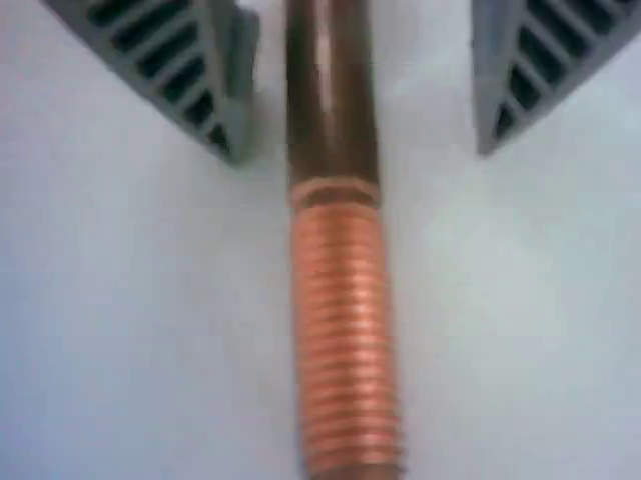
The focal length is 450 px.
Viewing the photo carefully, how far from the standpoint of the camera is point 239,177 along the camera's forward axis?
0.112 m

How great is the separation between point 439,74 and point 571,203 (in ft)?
0.141

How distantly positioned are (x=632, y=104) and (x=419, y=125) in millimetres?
45

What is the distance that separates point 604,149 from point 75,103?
4.84 inches

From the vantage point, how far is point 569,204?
10.6cm

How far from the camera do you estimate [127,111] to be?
0.111m

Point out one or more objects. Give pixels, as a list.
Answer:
- copper bolt (336, 301)

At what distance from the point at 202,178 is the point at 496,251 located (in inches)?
2.94

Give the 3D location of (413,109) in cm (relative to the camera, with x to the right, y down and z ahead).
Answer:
(2.4, -2.9, 10.6)

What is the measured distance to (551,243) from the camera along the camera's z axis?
111mm

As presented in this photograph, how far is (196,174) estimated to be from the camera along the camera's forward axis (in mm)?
112

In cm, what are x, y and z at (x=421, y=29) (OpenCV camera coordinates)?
(2.6, -4.8, 10.6)

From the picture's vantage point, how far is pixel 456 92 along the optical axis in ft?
0.344

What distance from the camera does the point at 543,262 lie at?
0.113 meters

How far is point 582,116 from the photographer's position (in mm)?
100
